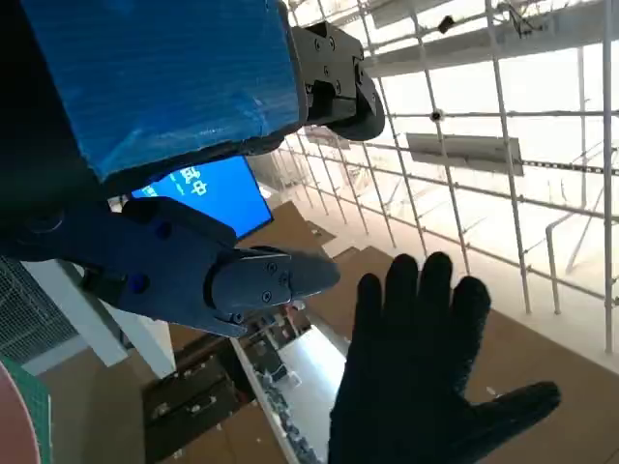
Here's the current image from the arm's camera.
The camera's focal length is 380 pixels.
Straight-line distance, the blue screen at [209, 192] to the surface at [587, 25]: 1.88 metres.
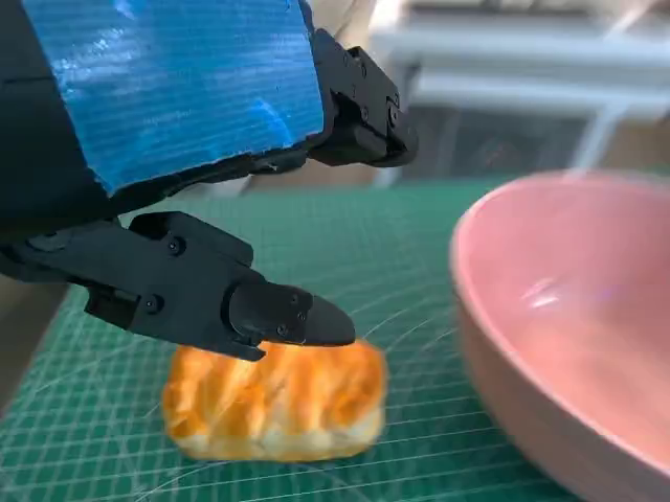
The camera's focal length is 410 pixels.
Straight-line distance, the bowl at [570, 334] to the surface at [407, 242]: 0.15 metres.
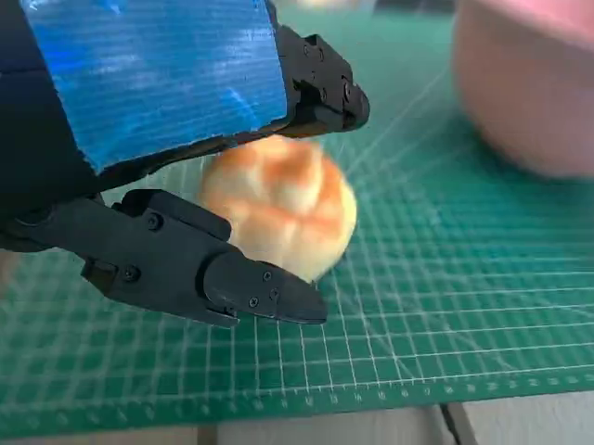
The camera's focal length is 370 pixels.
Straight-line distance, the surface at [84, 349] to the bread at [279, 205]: 0.09 metres.
